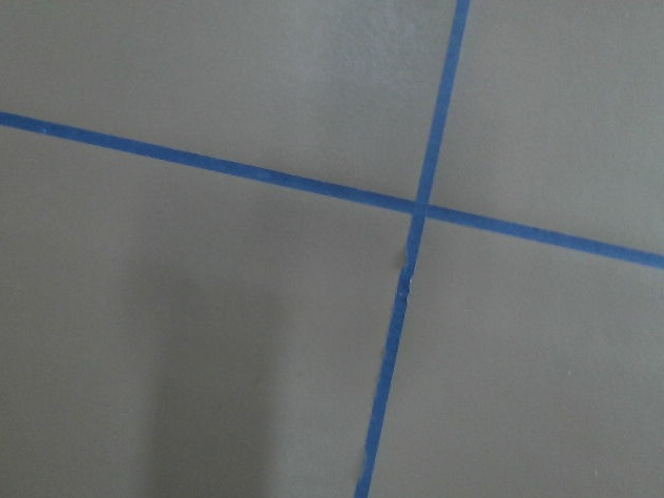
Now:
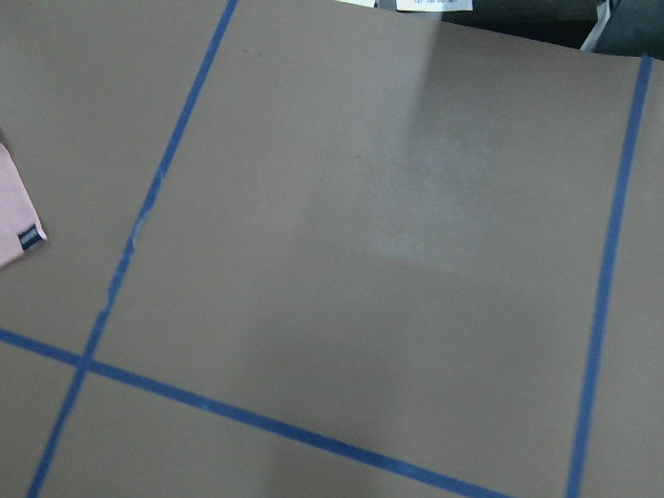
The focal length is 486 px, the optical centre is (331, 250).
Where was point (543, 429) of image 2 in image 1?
[400, 129]
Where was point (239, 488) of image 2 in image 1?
[89, 210]
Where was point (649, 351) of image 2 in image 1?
[509, 46]
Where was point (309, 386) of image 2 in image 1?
[156, 104]
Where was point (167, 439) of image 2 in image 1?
[7, 170]
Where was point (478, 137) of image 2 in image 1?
out of view
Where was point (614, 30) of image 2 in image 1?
out of view
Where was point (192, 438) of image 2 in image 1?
[34, 166]
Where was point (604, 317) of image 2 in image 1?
[466, 14]
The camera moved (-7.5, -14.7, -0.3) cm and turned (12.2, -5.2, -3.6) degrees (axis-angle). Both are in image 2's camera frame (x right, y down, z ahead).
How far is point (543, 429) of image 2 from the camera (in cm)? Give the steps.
Match in image 1: (400, 129)
Lens distortion: small
With the camera's turn undone = (400, 129) rotated by (-12.2, 5.2, 3.6) degrees = (447, 240)
Disparity in y = 240 - 429 = -189 px
Pixels from centre = 240 - 250 = -10 px
Depth = (focal length · move down - pixels from centre · move ahead) / disparity = (486 · (-14.7) - (-10) · (-0.3)) / (-189) = (-7144.2 - 3) / (-189) = -7147.2 / (-189) = 37.8 cm
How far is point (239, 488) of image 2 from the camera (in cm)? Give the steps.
Match in image 1: (89, 210)
Lens distortion: small
With the camera's turn undone = (89, 210) rotated by (-12.2, 5.2, 3.6) degrees = (141, 300)
Disparity in y = 300 - 488 = -188 px
Pixels from centre = 300 - 250 = 50 px
Depth = (focal length · move down - pixels from centre · move ahead) / disparity = (486 · (-14.7) - 50 · (-0.3)) / (-188) = (-7144.2 - (-15)) / (-188) = -7129.2 / (-188) = 37.9 cm
